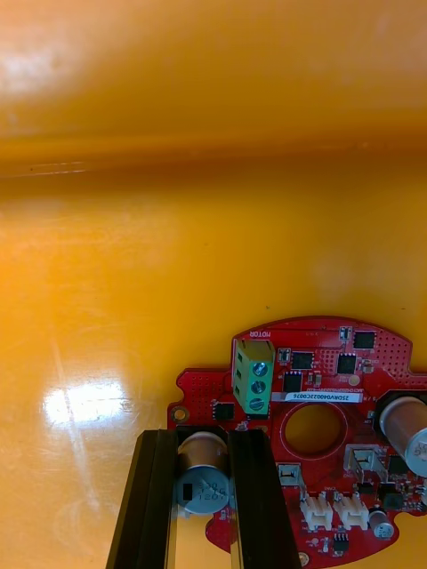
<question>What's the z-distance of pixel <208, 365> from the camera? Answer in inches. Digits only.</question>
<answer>4.6</answer>
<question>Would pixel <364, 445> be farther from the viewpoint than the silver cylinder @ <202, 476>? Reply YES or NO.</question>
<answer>YES</answer>
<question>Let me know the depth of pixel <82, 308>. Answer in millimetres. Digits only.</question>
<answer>108</answer>
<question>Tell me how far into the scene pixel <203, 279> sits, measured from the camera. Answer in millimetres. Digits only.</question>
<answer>107</answer>
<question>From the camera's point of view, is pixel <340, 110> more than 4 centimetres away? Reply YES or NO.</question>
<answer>YES</answer>
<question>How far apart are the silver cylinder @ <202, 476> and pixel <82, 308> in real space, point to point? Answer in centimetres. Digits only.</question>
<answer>6.0</answer>
